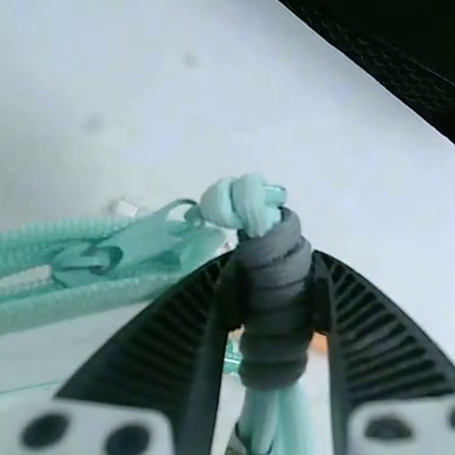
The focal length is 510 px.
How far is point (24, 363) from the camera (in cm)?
27.2
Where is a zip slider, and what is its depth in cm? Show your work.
Location: (141, 243)
Endpoints: (120, 230), (135, 265)
Size in pixels = √((135 − 120)² + (265 − 230)²) = 38 px
True size ≈ 1.2 cm
Depth = focal length × true size ÷ size in pixels = 510 × 1.2 ÷ 38 = 16.1 cm
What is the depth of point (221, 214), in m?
0.122
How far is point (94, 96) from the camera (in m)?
0.348
